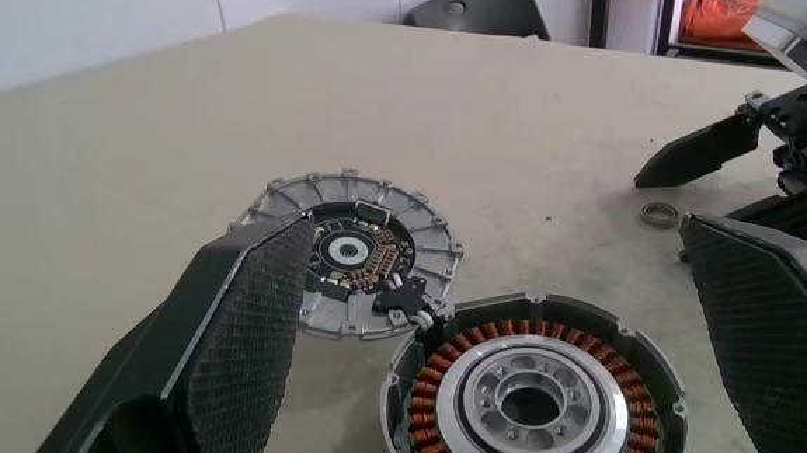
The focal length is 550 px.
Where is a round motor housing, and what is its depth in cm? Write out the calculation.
Position in the image: (528, 407)
Edge pixels: (381, 406), (685, 406)
Span in pixels = 685 − 381 = 304 px
True span ≈ 9.0 cm
Depth = focal length × true span / span in pixels = 550 × 9.0 / 304 = 16.3 cm
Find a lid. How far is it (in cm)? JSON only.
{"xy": [385, 258], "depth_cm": 21.6}
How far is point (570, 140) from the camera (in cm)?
39.3
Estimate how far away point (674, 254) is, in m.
0.27
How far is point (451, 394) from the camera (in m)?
0.17
